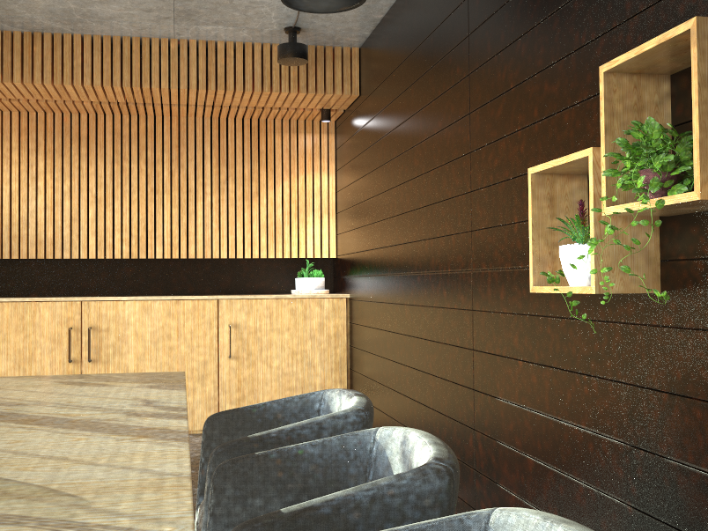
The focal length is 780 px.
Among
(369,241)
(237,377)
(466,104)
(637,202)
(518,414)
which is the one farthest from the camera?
(237,377)

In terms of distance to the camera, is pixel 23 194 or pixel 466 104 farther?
pixel 23 194

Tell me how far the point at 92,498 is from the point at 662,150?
5.74 ft

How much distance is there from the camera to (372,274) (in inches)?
260

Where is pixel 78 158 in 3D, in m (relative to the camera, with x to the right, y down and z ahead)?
(-2.70, -1.05, 7.57)

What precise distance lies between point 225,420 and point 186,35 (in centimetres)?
432

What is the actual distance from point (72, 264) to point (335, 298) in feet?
8.74

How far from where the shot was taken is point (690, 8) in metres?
2.52

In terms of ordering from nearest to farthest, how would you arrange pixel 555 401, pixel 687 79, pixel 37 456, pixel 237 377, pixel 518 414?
pixel 37 456 < pixel 687 79 < pixel 555 401 < pixel 518 414 < pixel 237 377

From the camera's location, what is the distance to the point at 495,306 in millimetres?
4055

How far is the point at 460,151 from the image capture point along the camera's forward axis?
179 inches

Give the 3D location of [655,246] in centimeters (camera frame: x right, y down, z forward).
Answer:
(102, -7, 268)

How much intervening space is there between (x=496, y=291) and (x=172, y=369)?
3.97 meters

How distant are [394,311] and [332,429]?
10.5ft

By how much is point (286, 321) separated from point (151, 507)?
5811 mm

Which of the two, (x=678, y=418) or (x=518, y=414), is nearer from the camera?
(x=678, y=418)

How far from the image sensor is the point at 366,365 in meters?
6.82

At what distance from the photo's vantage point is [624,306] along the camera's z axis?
2.89 m

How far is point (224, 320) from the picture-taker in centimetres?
722

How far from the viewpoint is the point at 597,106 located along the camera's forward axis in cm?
307

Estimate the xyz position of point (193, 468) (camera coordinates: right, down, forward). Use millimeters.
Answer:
(-1199, 1517, 5791)

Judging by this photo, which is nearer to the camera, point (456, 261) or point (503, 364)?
point (503, 364)

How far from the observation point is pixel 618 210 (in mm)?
2486
